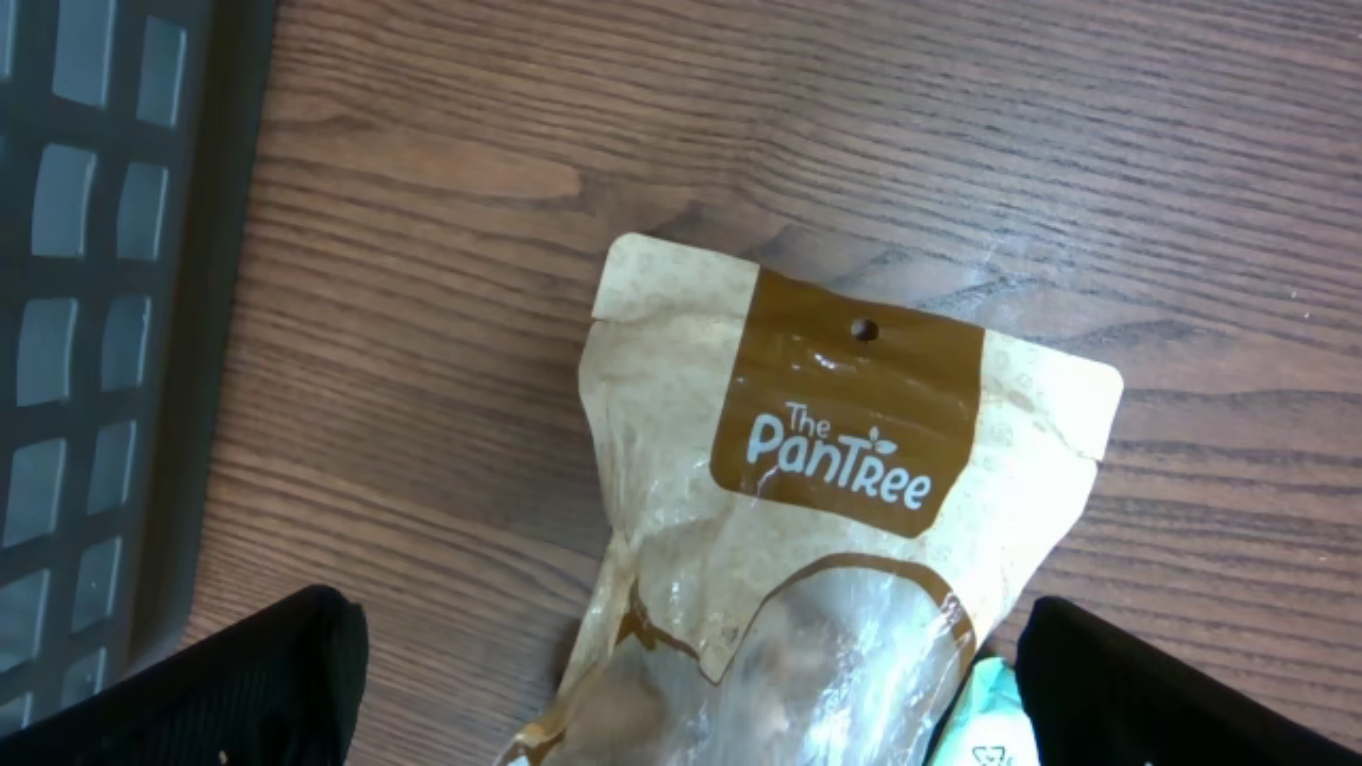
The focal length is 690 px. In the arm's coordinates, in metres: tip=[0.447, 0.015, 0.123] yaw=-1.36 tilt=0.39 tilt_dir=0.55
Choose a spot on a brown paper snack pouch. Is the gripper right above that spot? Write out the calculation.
Brown paper snack pouch: pixel (848, 443)
Where the gripper would land: (725, 483)
Error right in the picture ≈ 0.032 m
Error up in the picture ≈ 0.011 m
Picture right, in the arm's axes = (cos(yaw), sin(yaw)) = (cos(-1.36), sin(-1.36)) = (0.209, -0.978)
Picture up, in the arm's axes = (-sin(yaw), cos(yaw)) = (0.978, 0.209)
Move = error right × picture right + error up × picture up = 0.032 × (0.209, -0.978) + 0.011 × (0.978, 0.209) = (0.017, -0.029) m
New position = tip + move = (0.447, 0.015) + (0.017, -0.029) = (0.464, -0.014) m
Length of the move = √(0.017² + (-0.029)²) = 0.034 m
Lined up (within 0.02 m)? 0.034 ≥ 0.02, so no
